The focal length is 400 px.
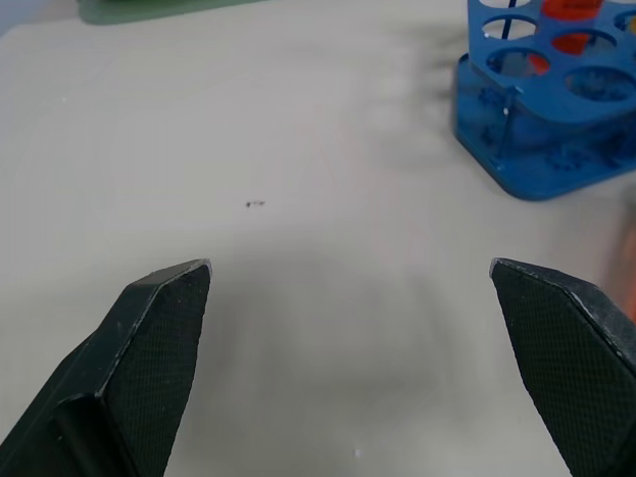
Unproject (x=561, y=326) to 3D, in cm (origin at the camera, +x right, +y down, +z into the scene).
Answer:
(4.5, 1.6, 7.4)

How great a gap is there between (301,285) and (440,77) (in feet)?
0.588

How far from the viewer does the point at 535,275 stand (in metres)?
0.084

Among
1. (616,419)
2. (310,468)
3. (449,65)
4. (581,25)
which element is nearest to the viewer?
(616,419)

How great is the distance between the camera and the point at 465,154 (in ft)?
0.701

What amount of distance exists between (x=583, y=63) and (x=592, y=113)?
33mm

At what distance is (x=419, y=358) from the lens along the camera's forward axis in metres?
0.140

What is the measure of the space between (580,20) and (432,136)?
0.307 feet

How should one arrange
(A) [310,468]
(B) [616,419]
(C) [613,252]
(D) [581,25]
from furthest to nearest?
(D) [581,25] → (C) [613,252] → (A) [310,468] → (B) [616,419]

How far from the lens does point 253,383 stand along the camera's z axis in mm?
135

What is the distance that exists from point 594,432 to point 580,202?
0.149 metres

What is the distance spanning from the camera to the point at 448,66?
268 millimetres

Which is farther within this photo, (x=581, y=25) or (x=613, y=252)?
(x=581, y=25)

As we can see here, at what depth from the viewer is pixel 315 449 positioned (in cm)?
12.3

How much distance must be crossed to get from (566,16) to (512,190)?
10.2cm

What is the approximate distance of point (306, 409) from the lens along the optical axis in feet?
0.430

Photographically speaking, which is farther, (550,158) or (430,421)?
(550,158)

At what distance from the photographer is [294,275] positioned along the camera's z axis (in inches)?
6.61

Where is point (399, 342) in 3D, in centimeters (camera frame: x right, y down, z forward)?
(2.9, 3.7, 14.5)

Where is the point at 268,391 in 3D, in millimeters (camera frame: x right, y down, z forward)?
(-16, 51, 134)

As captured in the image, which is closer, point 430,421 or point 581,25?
point 430,421

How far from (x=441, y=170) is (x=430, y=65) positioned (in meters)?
0.104

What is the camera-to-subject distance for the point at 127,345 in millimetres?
62
